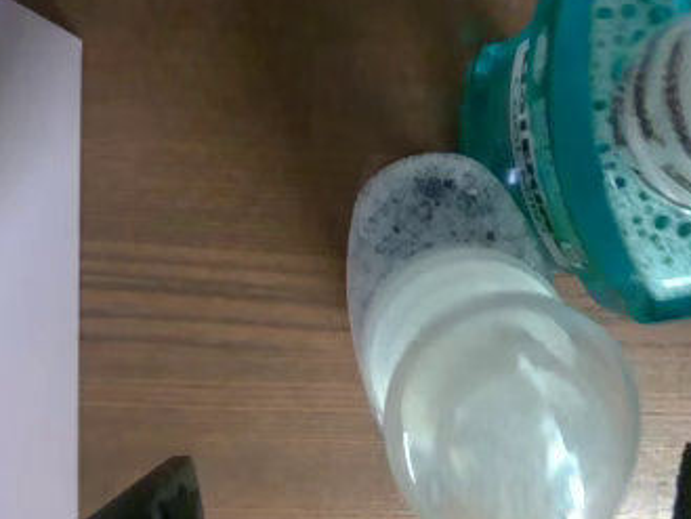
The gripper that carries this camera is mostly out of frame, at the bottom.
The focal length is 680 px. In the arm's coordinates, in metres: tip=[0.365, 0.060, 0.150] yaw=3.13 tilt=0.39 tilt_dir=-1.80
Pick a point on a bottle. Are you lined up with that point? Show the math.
Bottle: pixel (687, 108)
Going straight down, the gripper lands at: (379, 320)
Error right in the image ≈ 0.034 m
Error up in the image ≈ 0.053 m
Image right, in the arm's axes = (cos(yaw), sin(yaw)) = (cos(3.13), sin(3.13)) = (-1.000, 0.012)
Image up, in the arm's axes = (-sin(yaw), cos(yaw)) = (-0.012, -1.000)
Move = error right · image right + error up · image up = 0.034 · (-1.000, 0.012) + 0.053 · (-0.012, -1.000) = (-0.035, -0.053) m
New position = tip + move = (0.365, 0.060) + (-0.035, -0.053) = (0.330, 0.007) m
Length of the move = √((-0.035)² + (-0.053)²) = 0.064 m
Lined up (within 0.02 m)? 0.064 ≥ 0.02, so no
